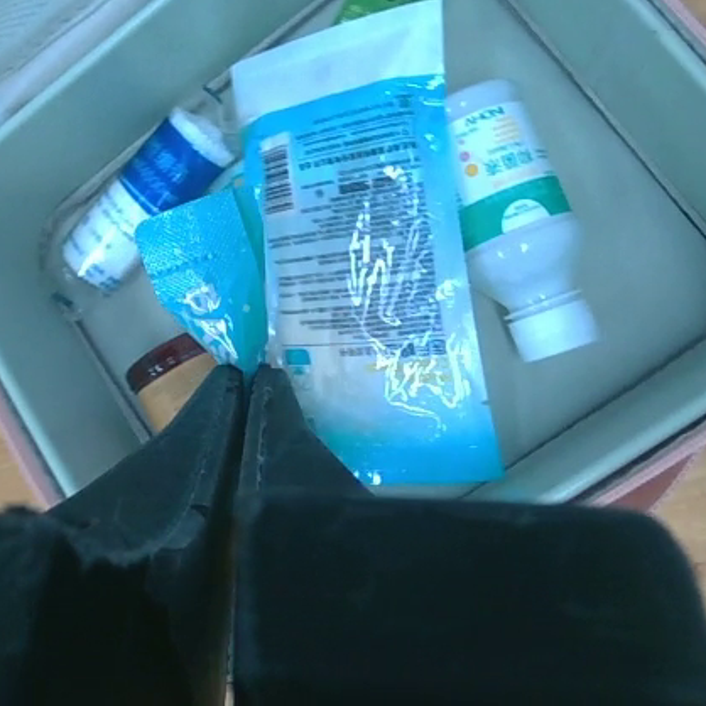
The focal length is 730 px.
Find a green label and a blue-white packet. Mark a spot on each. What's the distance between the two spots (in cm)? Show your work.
Green label: at (531, 200), depth: about 25.1 cm
Blue-white packet: at (342, 90), depth: about 27.0 cm
Difference in the image plane: about 7.7 cm
Depth difference = 27.0 - 25.1 = 1.9 cm
Total distance = sqrt(difference in the image plane^2 + depth difference^2) = sqrt(7.7^2 + 1.9^2) = 7.9 cm
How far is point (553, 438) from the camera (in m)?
0.284
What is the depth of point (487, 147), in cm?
25.4
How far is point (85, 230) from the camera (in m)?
0.306
